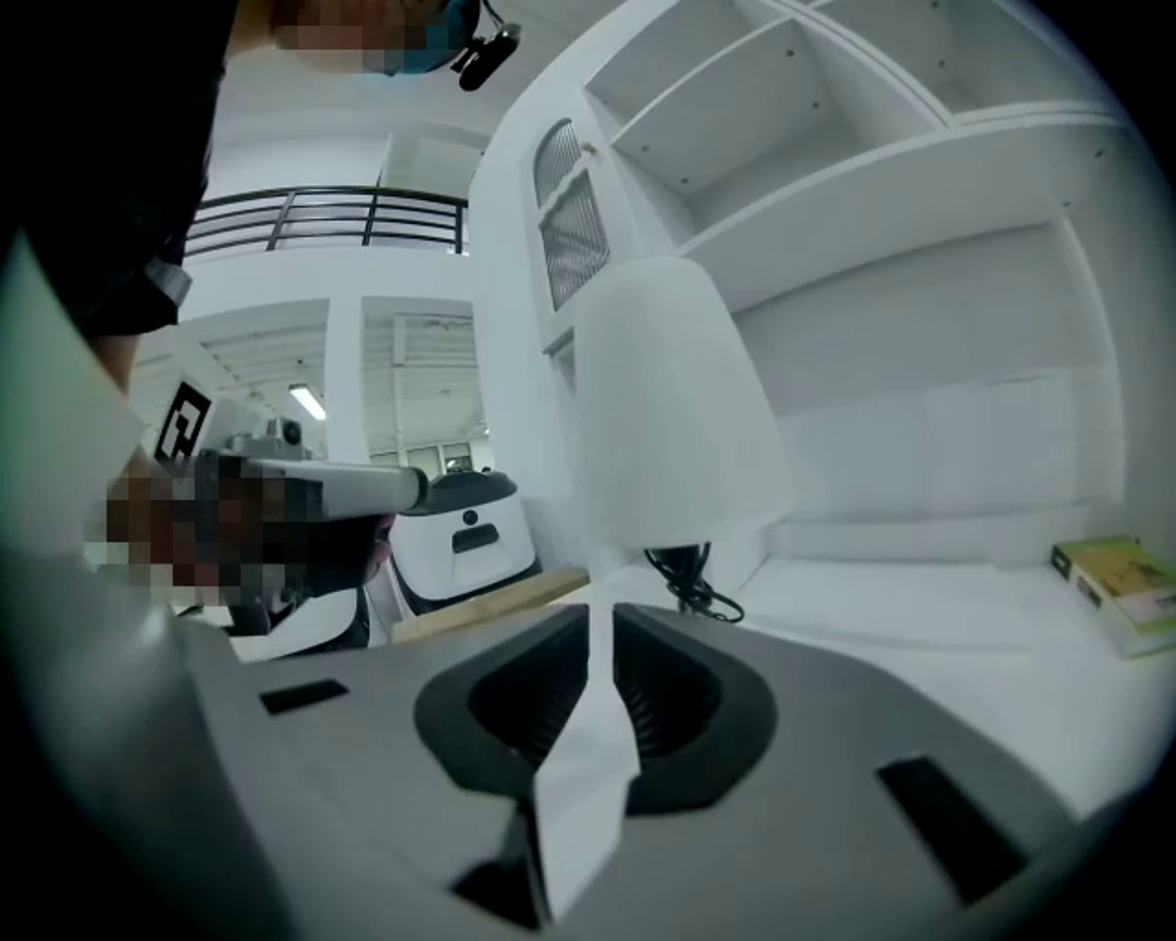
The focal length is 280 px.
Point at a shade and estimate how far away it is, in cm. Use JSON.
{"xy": [680, 436], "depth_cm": 13.6}
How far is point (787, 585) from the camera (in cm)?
37.2
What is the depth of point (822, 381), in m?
0.381
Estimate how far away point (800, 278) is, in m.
0.339
